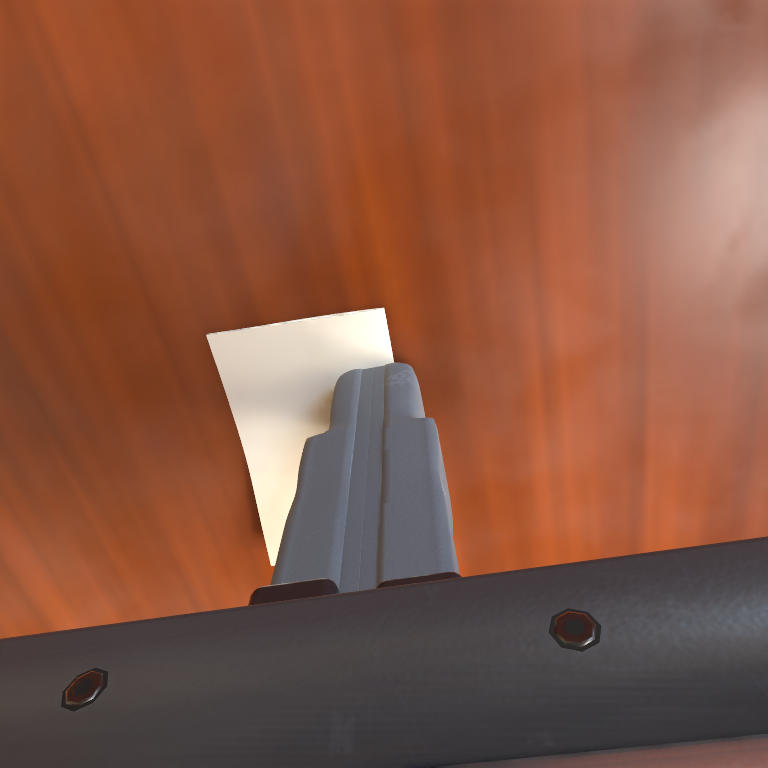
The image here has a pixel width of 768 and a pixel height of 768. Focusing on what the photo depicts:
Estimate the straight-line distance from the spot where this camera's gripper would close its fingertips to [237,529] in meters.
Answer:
0.06

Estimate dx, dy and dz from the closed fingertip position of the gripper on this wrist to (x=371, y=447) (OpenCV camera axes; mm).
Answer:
(-2, 8, -38)

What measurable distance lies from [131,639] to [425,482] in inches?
2.03

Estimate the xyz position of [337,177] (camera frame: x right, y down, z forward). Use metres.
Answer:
(-0.010, -0.045, 0.129)

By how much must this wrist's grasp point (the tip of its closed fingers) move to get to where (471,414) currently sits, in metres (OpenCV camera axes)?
(0.024, 0.004, 0.003)

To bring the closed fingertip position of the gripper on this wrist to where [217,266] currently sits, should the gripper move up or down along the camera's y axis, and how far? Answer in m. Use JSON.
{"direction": "up", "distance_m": 0.032}

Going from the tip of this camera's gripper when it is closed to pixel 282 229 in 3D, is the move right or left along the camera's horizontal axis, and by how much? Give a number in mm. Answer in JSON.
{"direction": "left", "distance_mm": 23}

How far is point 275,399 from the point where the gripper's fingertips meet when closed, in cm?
2.8

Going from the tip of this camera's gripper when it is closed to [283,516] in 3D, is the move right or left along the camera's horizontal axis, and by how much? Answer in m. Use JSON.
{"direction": "left", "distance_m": 0.028}

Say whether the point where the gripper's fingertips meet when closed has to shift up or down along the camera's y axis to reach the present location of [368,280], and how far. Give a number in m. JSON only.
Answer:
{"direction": "up", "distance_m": 0.029}

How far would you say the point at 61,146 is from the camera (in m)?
0.13

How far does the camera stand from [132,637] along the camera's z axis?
0.07 metres

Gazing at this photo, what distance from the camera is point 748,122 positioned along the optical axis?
12.2 cm

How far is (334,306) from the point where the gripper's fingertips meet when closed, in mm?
28

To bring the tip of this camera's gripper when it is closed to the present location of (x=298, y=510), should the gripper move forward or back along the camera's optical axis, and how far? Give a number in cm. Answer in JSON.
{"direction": "back", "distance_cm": 5.2}

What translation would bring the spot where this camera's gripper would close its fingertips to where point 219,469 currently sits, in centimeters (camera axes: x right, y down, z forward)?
(-4.6, 2.0, 1.3)

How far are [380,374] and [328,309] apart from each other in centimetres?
2.0

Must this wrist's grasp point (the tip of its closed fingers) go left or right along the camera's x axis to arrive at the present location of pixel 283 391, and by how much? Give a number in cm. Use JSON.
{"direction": "left", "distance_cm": 2.6}

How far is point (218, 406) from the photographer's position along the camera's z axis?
15.6 cm
